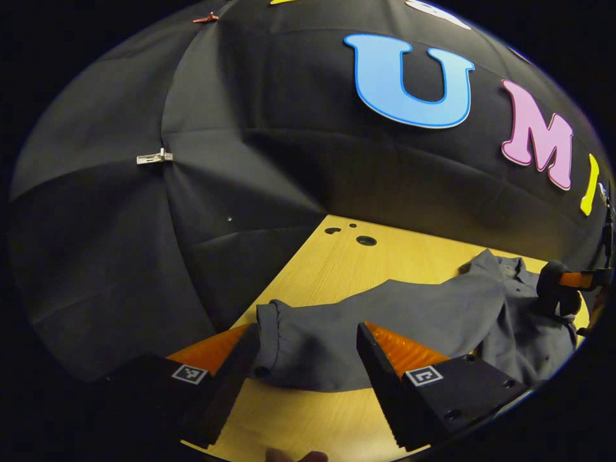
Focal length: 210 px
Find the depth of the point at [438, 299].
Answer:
11.2 inches
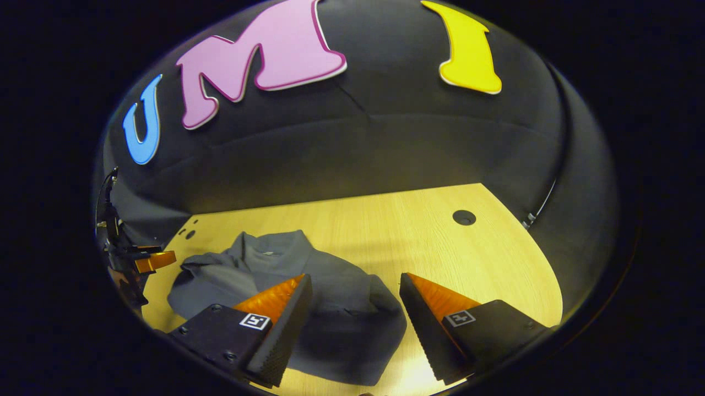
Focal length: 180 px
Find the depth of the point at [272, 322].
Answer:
2.7 inches
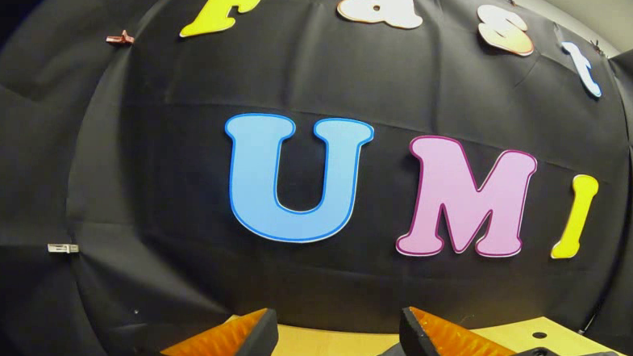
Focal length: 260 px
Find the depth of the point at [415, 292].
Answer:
21.7 inches
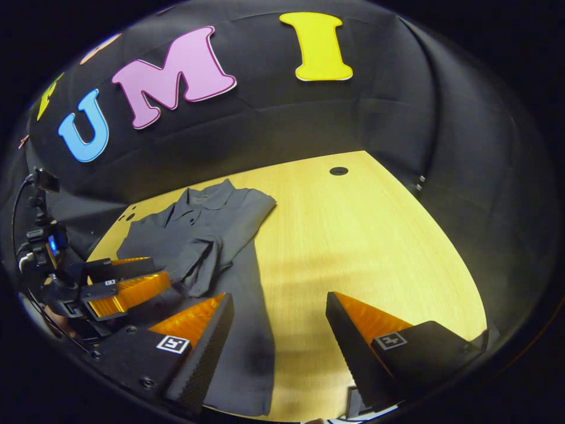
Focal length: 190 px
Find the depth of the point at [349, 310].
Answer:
4.2 inches
